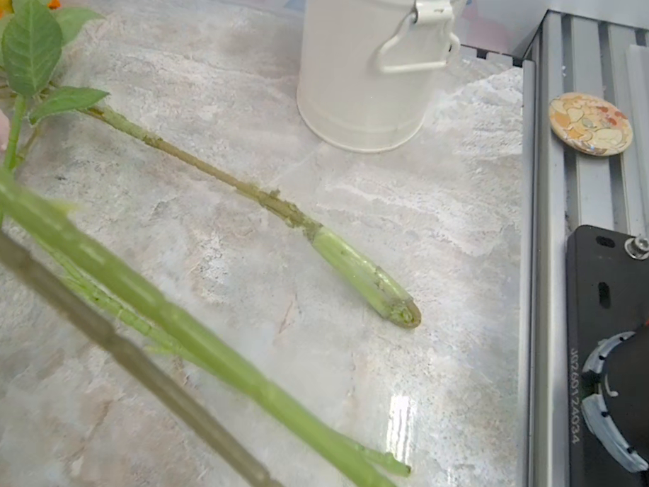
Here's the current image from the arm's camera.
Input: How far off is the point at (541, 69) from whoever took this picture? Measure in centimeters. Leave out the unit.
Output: 40.0
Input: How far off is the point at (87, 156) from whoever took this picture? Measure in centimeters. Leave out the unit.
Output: 29.8
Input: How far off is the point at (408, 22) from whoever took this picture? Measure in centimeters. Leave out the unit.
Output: 24.6
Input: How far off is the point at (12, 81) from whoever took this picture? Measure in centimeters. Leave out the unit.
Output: 28.1
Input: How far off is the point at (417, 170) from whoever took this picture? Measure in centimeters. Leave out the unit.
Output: 32.3
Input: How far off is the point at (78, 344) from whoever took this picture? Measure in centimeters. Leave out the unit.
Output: 23.7
